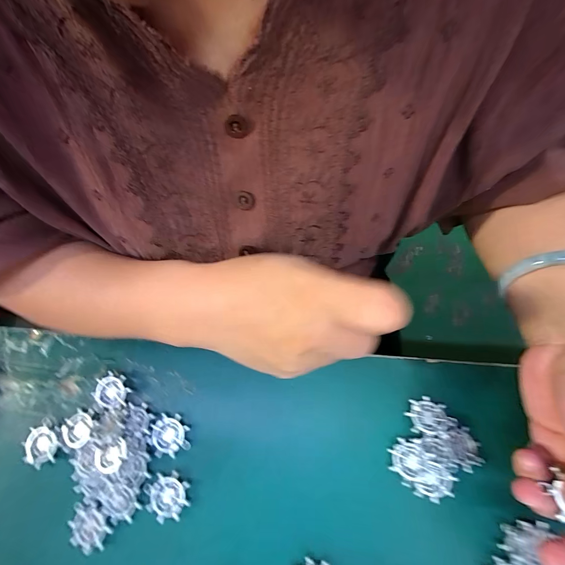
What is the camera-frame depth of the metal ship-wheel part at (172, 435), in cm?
23.2
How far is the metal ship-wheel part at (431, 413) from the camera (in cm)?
22.9
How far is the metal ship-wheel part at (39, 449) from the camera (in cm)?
23.2
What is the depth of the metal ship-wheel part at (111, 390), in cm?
24.4
